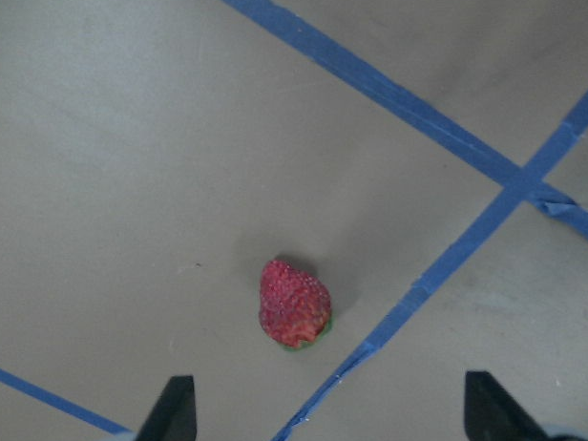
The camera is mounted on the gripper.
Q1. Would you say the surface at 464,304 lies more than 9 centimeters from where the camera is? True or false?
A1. true

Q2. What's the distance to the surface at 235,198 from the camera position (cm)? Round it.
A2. 19

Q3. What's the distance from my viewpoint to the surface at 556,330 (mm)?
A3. 206

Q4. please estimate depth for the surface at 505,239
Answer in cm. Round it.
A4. 19

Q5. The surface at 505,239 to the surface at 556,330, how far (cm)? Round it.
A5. 6

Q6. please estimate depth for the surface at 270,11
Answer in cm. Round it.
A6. 16

